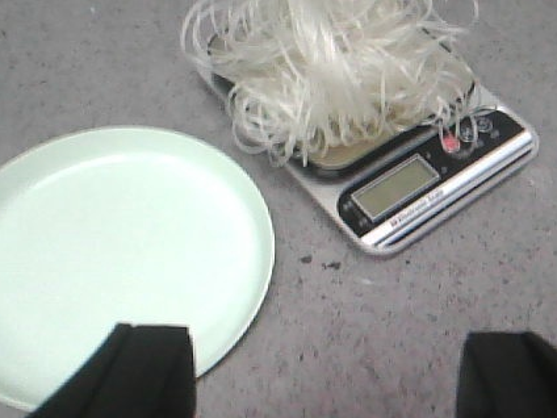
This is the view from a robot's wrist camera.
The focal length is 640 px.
* **camera range to the point at (402,305):** 36 centimetres.
* **range to the point at (129,67):** 48 centimetres.
* **depth reading for the point at (149,309):** 36 centimetres.
* **the point at (30,44) distance from viewpoint:** 49 centimetres.
* **distance the point at (402,305) to the point at (30,44):** 33 centimetres.
* **depth at the point at (135,217):** 40 centimetres.
* **camera depth of the point at (1,254):** 39 centimetres.
